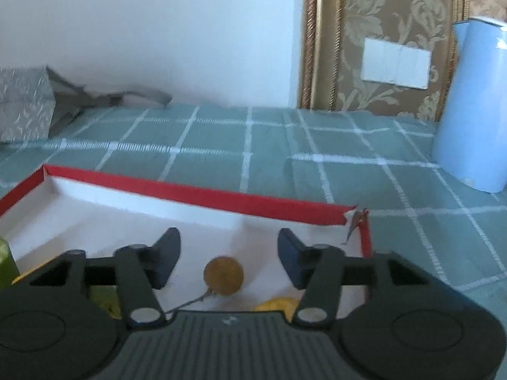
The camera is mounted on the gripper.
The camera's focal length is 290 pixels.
Question: The small brown round fruit near (223, 272): how wide? Spell it out.
Answer: three centimetres

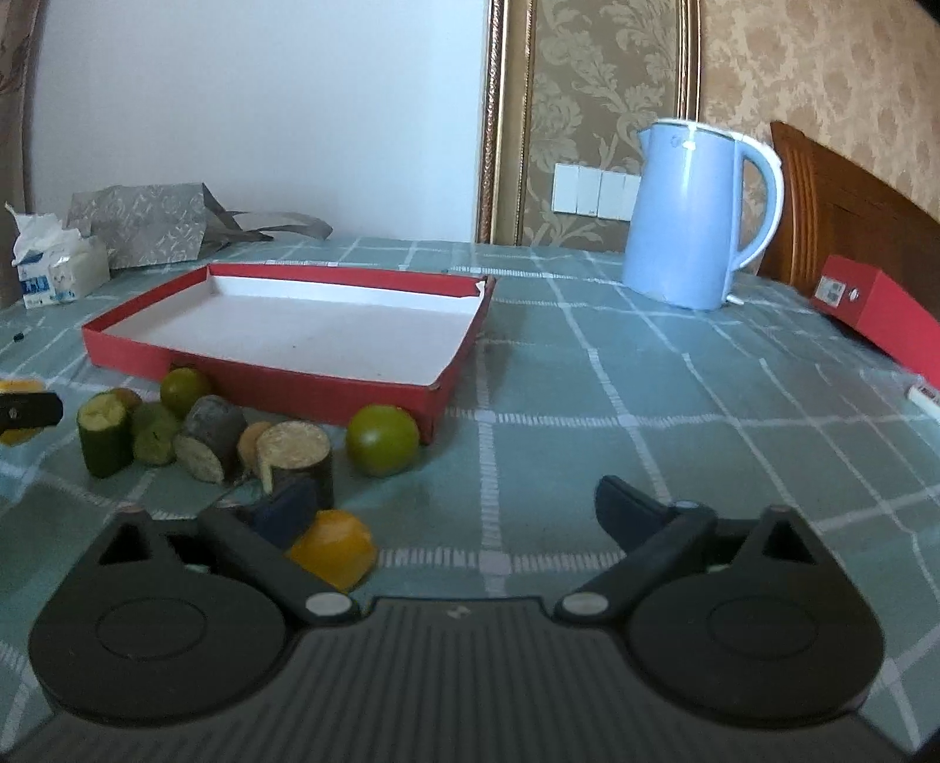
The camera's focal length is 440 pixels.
Question: The green round fruit near (380, 433): how wide? Spell it out.
Answer: three centimetres

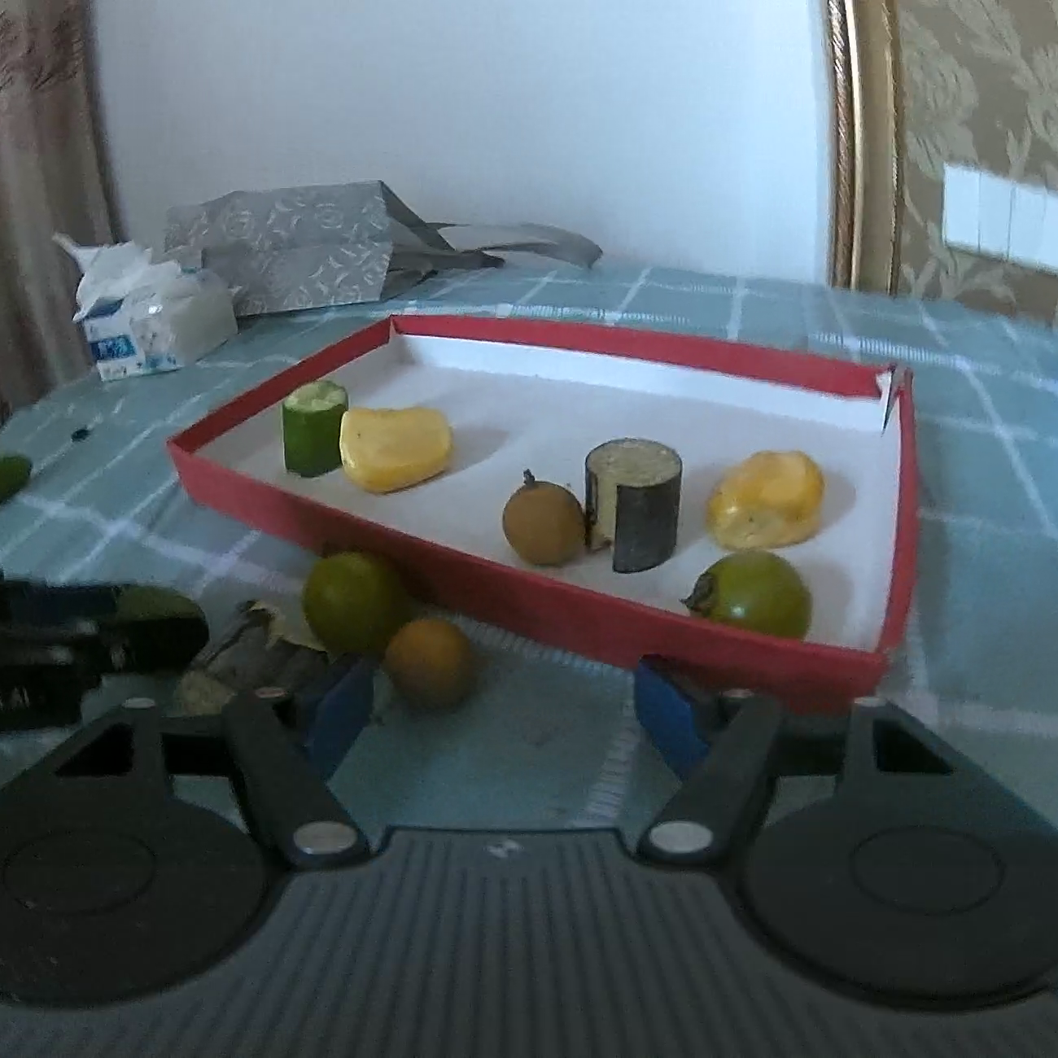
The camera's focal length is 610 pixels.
Question: The small round brown-orange fruit near (428, 655): how wide? Spell it out.
Answer: three centimetres

